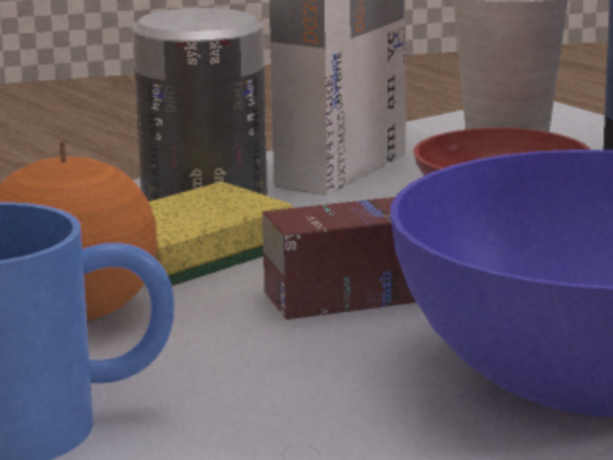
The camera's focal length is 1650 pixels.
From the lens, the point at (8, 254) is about 70 centimetres away.
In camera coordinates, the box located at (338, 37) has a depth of 97 centimetres.
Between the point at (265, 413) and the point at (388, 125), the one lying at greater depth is the point at (388, 125).
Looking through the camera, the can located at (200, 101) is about 92 centimetres away.
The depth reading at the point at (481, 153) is 102 centimetres.
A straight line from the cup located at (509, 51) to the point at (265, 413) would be 39 centimetres long.
